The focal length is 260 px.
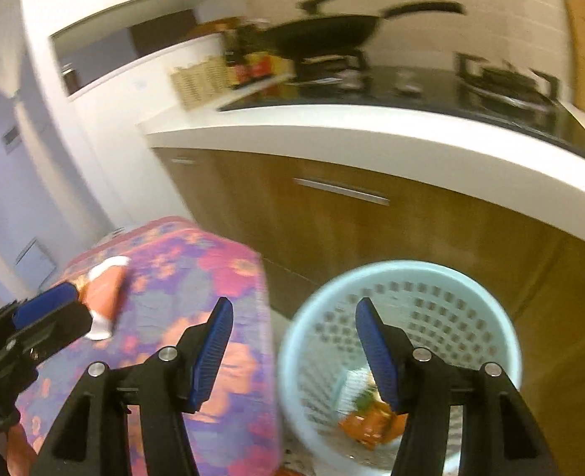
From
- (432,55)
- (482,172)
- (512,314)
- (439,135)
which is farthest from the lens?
(432,55)

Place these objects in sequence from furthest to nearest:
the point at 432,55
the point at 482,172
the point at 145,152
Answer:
the point at 145,152 → the point at 432,55 → the point at 482,172

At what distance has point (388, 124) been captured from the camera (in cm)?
25.0

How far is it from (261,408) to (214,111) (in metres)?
0.618

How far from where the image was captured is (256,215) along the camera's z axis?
591 mm

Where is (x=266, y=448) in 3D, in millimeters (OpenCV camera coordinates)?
(-26, 198, 183)

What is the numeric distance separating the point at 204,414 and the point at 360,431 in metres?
0.285

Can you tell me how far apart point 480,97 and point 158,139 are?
0.789 m

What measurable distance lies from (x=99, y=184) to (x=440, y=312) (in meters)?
0.922

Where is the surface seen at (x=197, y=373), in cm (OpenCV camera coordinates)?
(-3.1, 4.4, 7.1)

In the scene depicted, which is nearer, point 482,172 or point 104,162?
point 482,172

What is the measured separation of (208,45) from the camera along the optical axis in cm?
73.2

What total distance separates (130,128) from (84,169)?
0.653 feet

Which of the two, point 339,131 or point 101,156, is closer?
point 339,131

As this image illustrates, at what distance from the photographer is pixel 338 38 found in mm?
411

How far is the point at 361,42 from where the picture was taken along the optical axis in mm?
431

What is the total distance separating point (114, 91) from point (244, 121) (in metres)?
0.575

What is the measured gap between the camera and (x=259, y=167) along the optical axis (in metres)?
0.451

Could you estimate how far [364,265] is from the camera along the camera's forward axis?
44.2 centimetres

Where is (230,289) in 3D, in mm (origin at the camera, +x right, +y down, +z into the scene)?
(-70, 57, 282)

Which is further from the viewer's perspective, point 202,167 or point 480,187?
point 202,167

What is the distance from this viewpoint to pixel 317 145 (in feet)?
1.020

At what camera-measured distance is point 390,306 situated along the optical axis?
361mm
